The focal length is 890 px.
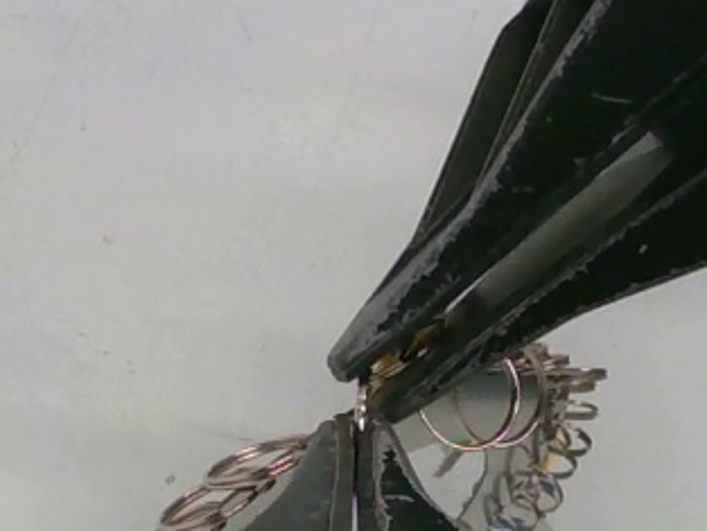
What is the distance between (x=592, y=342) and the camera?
41.6 cm

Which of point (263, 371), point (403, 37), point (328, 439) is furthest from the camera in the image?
point (403, 37)

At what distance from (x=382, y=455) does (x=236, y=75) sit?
41.7 centimetres

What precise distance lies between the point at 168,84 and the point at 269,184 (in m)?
0.094

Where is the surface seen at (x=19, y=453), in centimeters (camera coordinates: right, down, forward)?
(-14.9, 8.3, 38.7)

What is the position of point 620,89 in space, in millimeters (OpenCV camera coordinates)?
(35, -23, 118)

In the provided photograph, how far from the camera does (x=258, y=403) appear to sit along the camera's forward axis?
400 mm

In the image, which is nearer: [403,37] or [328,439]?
[328,439]

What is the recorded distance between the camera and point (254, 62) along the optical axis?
1.702 feet

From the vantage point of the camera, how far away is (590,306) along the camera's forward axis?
0.134 metres

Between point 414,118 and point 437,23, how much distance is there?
7.6 cm

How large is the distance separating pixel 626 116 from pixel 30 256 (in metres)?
0.382

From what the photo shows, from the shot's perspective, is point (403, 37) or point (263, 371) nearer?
point (263, 371)

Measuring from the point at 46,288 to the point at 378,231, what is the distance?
0.167 meters

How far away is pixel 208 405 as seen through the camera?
0.399m

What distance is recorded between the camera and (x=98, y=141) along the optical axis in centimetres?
48.7

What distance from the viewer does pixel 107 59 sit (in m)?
0.521

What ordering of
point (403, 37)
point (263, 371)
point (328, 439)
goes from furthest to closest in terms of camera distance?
point (403, 37), point (263, 371), point (328, 439)

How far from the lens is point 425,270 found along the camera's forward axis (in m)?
0.139

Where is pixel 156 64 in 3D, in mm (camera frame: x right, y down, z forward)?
(-113, -114, 518)

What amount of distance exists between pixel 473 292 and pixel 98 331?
0.316m

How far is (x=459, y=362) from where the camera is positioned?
0.147m
